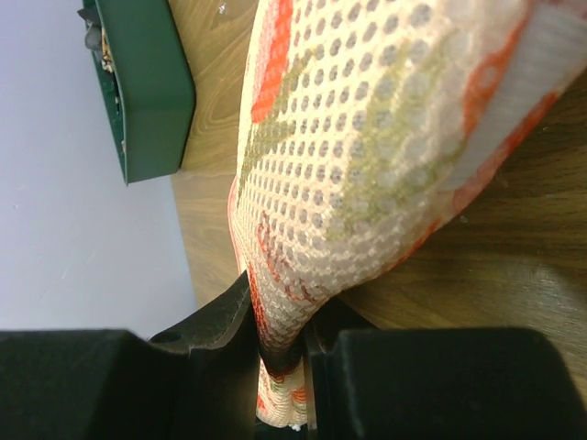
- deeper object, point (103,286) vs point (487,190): point (103,286)
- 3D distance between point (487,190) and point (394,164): 0.100 m
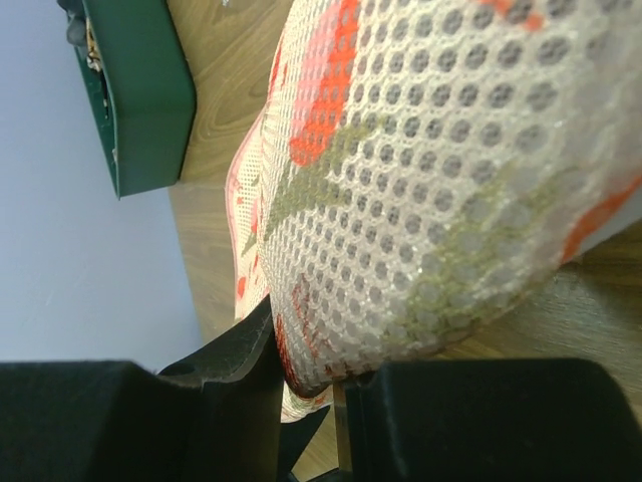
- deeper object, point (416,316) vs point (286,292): point (286,292)
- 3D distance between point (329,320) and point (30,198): 0.690 m
